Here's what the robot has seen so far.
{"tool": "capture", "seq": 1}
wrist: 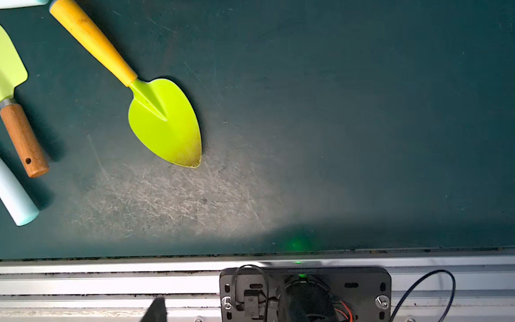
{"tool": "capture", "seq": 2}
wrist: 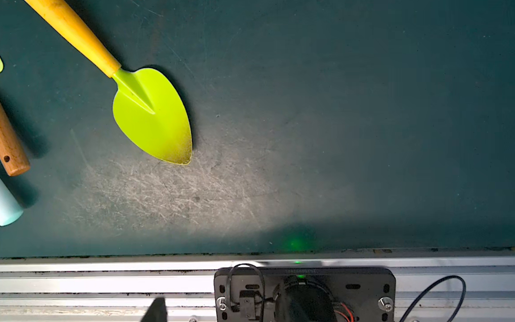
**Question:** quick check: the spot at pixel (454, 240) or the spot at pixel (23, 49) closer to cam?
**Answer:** spot at pixel (23, 49)

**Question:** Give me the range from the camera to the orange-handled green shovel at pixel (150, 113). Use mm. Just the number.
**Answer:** 298

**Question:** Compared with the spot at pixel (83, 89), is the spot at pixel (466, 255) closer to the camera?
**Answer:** no

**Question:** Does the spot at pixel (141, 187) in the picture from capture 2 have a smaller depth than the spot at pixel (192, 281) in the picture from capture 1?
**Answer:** yes

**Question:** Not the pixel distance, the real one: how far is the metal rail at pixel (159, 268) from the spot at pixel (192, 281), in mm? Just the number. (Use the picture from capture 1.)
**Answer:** 45

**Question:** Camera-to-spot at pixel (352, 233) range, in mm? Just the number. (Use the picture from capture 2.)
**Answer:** 351

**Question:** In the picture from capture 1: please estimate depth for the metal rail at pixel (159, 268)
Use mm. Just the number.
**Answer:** 371

